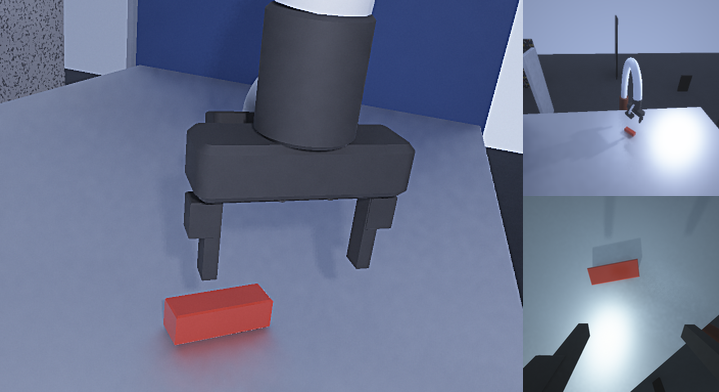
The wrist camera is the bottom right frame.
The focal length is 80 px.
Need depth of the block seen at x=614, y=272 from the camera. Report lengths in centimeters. approx. 13.1 centimeters
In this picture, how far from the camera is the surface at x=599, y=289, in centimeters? approx. 16.9 centimeters
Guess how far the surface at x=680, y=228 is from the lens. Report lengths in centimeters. approx. 13.8 centimeters
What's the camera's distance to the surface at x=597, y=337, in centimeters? approx. 20.7 centimeters
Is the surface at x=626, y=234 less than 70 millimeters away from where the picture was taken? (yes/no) no
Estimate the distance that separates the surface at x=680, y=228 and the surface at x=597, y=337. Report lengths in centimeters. approx. 30.3 centimeters
